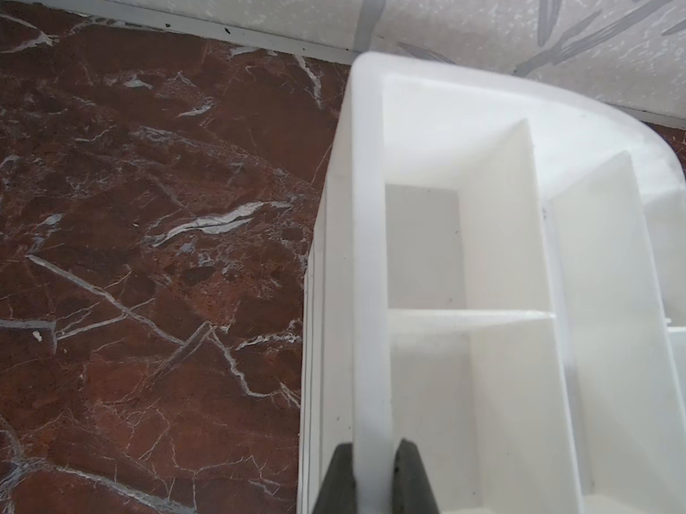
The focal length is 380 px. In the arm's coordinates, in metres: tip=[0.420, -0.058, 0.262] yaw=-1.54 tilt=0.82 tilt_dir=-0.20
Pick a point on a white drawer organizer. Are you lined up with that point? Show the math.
White drawer organizer: pixel (512, 327)
Going straight down, the gripper lands at: (378, 462)
Gap right in the image ≈ 0.051 m
Gap up in the image ≈ 0.034 m
Image right, in the arm's axes = (cos(yaw), sin(yaw)) = (cos(-1.54), sin(-1.54)) = (0.031, -1.000)
Image up, in the arm's axes = (-sin(yaw), cos(yaw)) = (1.000, 0.031)
Move = gap right × image right + gap up × image up = 0.051 × (0.031, -1.000) + 0.034 × (1.000, 0.031) = (0.036, -0.050) m
New position = tip + move = (0.420, -0.058) + (0.036, -0.050) = (0.456, -0.108) m
Distance to move = √(0.036² + (-0.050)²) = 0.062 m
Lined up (within 0.02 m)? 0.062 ≥ 0.02, so no
